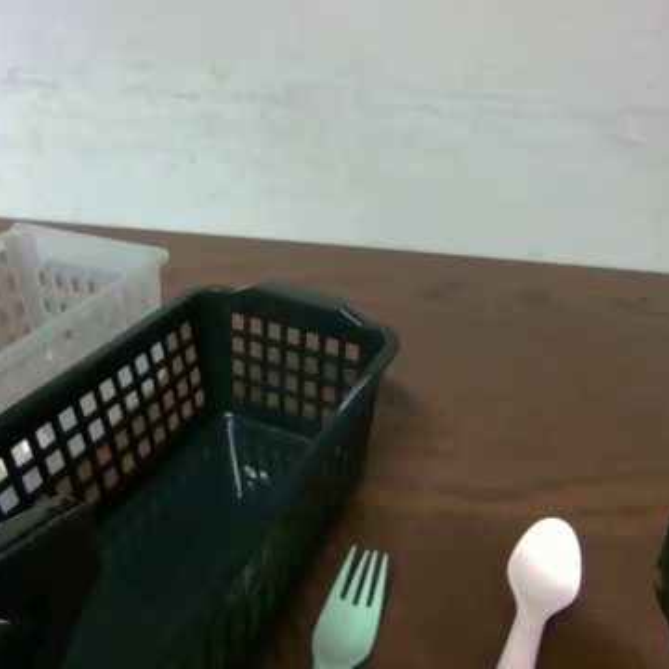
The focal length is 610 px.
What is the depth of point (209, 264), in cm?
57.3
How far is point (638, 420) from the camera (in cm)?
39.8
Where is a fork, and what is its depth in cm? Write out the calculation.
Position in the image: (348, 623)
Edges: (326, 605), (380, 618)
Size in the image = sqrt((380 - 326)**2 + (618 - 605)**2) = 56 px
Physical size ~ 2.5 cm
Depth = focal length * physical size / size in the image = 610 * 2.5 / 56 = 27.2 cm
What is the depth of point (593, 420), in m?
0.396
